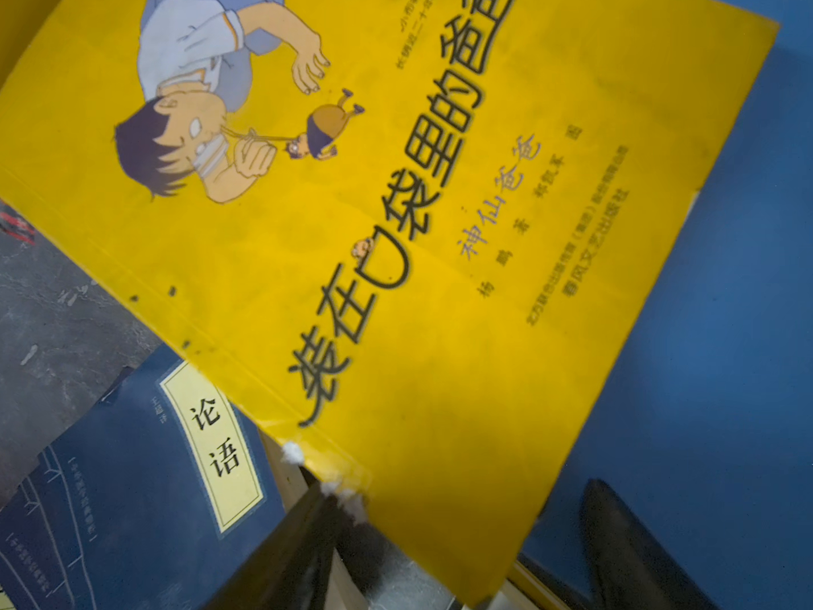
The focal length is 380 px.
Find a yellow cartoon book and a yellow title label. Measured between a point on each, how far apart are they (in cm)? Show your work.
Yellow cartoon book: at (369, 164), depth ≈ 10.4 cm
Yellow title label: at (210, 423), depth ≈ 21.9 cm
Gap across the image ≈ 15.7 cm
Depth gap = 21.9 − 10.4 = 11.5 cm
Total distance = √(gap across the image² + depth gap²) = √(15.7² + 11.5²) = 19.5 cm
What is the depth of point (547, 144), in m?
0.10
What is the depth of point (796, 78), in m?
0.13
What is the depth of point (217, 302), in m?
0.10
